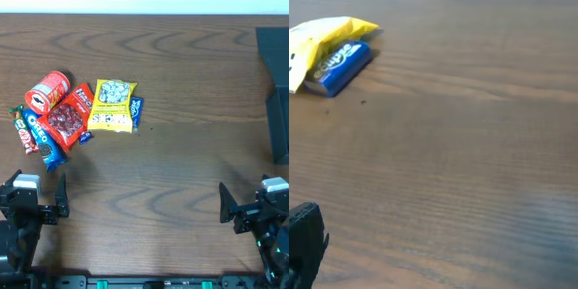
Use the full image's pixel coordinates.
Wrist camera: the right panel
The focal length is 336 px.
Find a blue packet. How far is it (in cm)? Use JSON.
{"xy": [338, 66], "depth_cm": 36.7}
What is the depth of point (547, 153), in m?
0.280
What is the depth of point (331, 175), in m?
0.287
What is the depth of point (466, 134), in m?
0.303
